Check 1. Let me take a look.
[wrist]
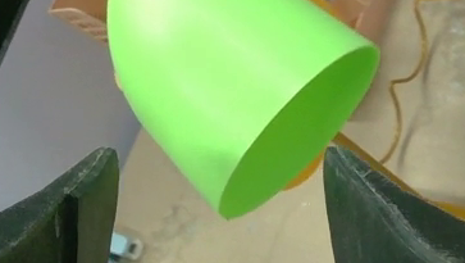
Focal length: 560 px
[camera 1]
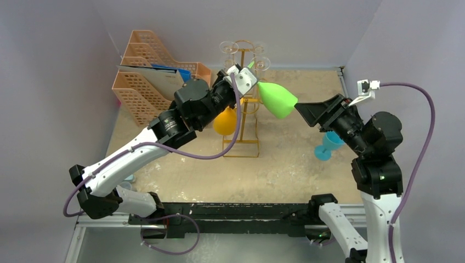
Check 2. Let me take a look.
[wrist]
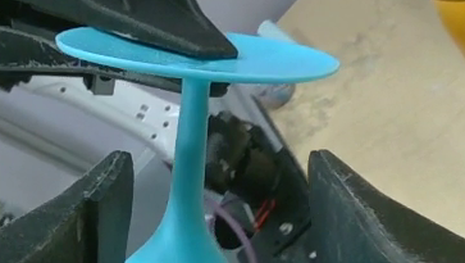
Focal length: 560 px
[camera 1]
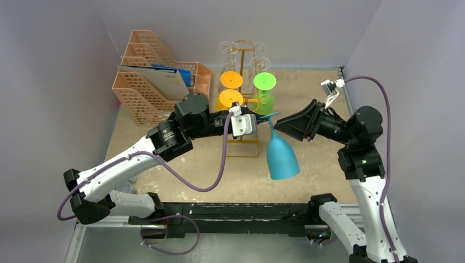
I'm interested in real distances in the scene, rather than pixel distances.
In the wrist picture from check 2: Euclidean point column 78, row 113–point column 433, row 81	22.8 inches
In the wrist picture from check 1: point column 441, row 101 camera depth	23.4 inches
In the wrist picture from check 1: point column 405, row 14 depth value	26.6 inches
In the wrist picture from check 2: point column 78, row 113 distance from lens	36.9 inches
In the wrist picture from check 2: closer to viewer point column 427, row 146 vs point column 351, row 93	Point column 427, row 146
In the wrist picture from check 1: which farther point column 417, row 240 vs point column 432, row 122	Point column 432, row 122
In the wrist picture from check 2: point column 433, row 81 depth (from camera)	24.4 inches
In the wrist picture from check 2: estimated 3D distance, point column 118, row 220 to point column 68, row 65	3.1 inches
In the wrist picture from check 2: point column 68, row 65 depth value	7.1 inches
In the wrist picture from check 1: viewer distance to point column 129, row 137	39.5 inches
